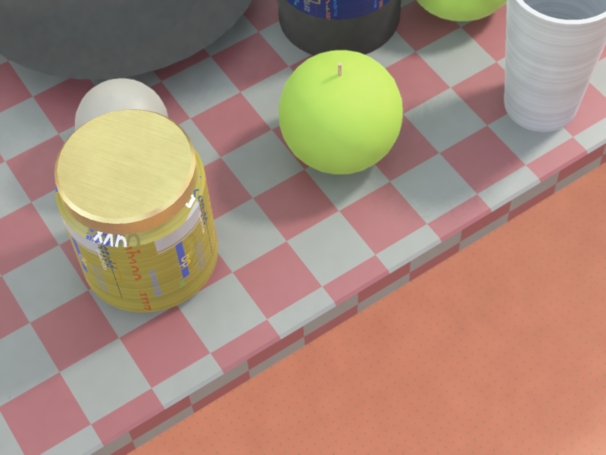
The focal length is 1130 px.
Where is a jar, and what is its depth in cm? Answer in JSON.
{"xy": [137, 210], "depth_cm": 60.8}
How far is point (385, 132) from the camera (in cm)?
69.7
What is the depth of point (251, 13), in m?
0.821
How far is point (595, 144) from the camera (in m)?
0.746
